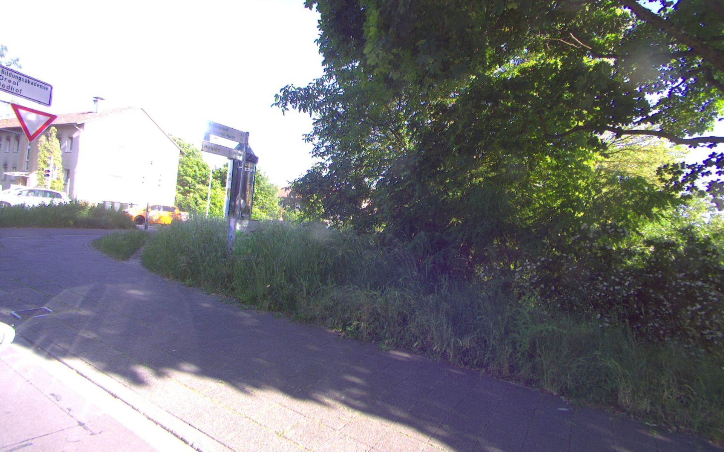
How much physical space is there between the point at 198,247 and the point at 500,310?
5.86m

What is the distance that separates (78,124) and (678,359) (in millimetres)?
40326

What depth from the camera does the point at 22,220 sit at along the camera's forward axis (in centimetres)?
1197

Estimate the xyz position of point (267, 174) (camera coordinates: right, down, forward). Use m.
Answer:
(-11.24, -6.91, 43.72)

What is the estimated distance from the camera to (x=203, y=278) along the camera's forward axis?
6.81 metres

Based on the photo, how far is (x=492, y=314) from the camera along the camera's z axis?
206 inches

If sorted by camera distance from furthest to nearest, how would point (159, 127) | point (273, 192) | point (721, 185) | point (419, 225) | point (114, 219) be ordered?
point (273, 192)
point (159, 127)
point (114, 219)
point (419, 225)
point (721, 185)

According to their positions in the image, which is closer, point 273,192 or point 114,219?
point 114,219

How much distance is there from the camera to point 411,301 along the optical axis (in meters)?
5.44

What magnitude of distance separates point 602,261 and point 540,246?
57.0 inches

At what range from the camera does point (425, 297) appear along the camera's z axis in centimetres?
598

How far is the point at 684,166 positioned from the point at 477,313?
15.3 ft

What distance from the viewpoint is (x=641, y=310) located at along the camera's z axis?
20.7 ft

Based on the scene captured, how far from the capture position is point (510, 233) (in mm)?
7302

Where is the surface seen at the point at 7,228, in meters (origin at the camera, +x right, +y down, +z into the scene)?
(-11.05, -0.24, 11.54)

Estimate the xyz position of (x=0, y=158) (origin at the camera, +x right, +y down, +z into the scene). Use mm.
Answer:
(-38161, -7909, 39093)

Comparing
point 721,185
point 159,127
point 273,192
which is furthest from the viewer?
point 273,192

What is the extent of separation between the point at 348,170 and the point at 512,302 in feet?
19.4

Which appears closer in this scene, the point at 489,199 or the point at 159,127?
the point at 489,199

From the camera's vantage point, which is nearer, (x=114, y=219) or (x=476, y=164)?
(x=476, y=164)

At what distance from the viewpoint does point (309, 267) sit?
6.36m

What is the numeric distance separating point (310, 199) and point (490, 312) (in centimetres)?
630

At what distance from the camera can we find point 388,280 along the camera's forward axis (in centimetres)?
708
